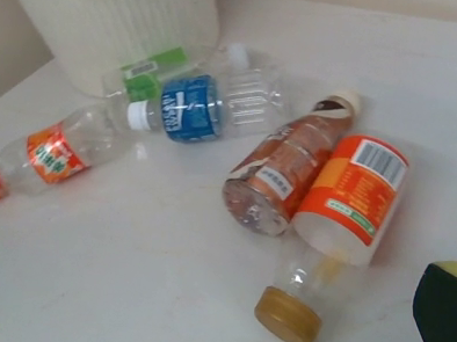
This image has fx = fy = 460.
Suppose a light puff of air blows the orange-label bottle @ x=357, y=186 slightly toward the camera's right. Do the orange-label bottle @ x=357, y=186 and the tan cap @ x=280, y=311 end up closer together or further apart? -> further apart
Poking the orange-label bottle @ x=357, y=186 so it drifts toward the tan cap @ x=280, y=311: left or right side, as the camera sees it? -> right
